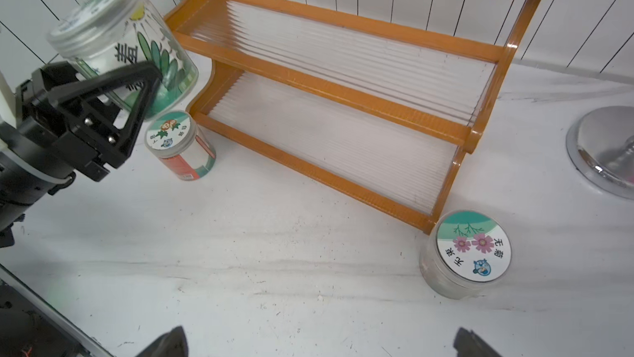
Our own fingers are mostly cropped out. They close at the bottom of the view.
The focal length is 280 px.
Input: Given the gripper's current pointing direction, how far ahead of the fingertips is the flower lid at 475,250? Tell me briefly.
Output: About 184 mm.
Input: Sideways, where's the flower lid at 475,250 compared to the fingertips? Reply in plain English.
Output: 170 mm to the right to line up with the flower lid at 475,250.
